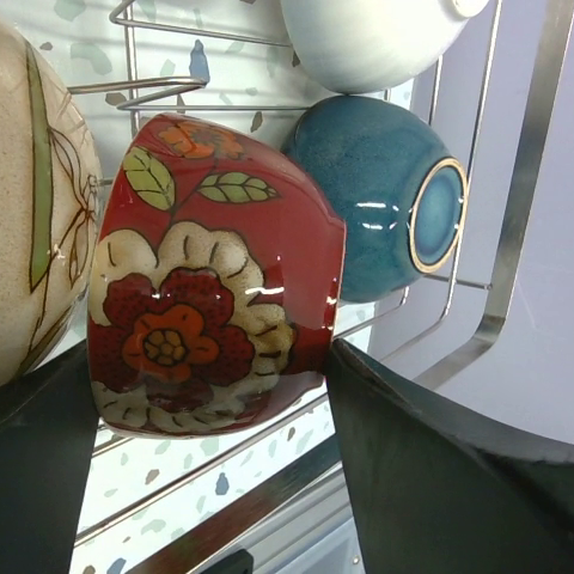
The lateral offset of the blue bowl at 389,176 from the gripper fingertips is 8.2 cm to the right.
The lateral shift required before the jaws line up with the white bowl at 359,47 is 6.8 cm to the right.
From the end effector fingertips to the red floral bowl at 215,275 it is 4.0 cm.
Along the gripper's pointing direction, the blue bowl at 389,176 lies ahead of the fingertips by 10.4 cm.
